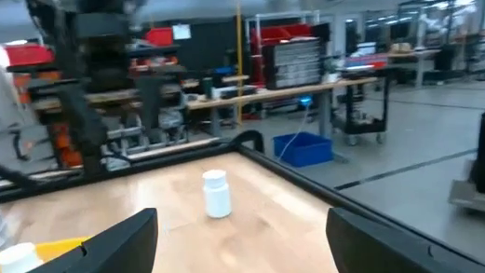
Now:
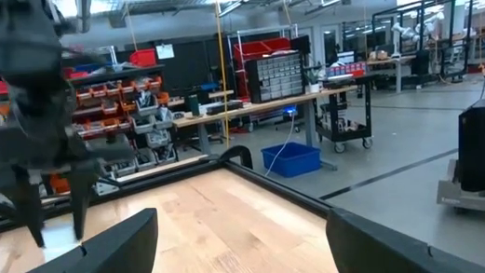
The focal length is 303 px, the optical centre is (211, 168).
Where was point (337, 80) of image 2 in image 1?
[356, 71]
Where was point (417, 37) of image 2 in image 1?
[444, 31]
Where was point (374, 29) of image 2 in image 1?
[399, 20]
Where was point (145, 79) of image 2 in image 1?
[160, 59]
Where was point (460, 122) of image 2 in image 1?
[482, 122]
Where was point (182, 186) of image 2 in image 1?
[193, 167]
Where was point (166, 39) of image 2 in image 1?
[183, 19]
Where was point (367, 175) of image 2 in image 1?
[378, 170]
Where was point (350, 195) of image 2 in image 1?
[360, 188]
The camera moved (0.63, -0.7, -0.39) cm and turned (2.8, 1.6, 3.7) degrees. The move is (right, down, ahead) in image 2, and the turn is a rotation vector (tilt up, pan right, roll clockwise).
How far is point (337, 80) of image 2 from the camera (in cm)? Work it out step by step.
Match in image 1: (356, 71)
Lens distortion: small
Without the rotation = (356, 71) rotated by (-2.8, -1.6, -3.7) degrees = (338, 80)
Disparity in x = 338 − 337 = 1 px, too small to triangulate
Depth by eye ≈ 275.4 cm
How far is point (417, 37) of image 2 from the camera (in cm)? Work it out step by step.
Match in image 1: (444, 31)
Lens distortion: small
Without the rotation = (444, 31) rotated by (-2.8, -1.6, -3.7) degrees = (418, 37)
Disparity in x = 418 − 417 = 1 px, too small to triangulate
Depth by eye ≈ 476.8 cm
